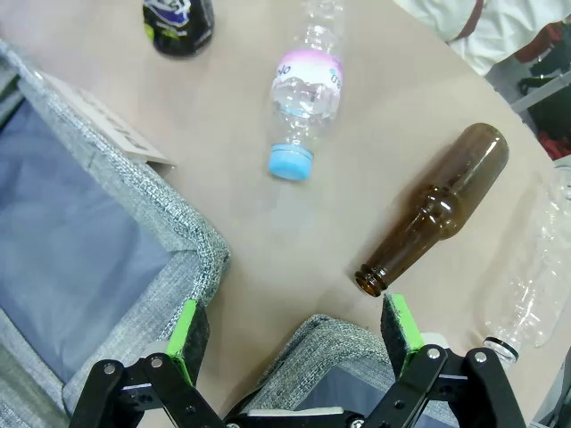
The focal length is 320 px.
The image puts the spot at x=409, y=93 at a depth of 11.4 inches.
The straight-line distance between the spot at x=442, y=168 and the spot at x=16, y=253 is 14.8 inches.
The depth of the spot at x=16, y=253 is 8.4 inches.
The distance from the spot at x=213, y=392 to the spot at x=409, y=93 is 12.8 inches.
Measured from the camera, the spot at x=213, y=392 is 9.1 inches away.
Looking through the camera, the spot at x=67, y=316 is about 8.6 inches away.
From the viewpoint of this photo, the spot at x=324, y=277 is 10.0 inches away.
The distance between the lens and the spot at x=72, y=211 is 9.0 inches.
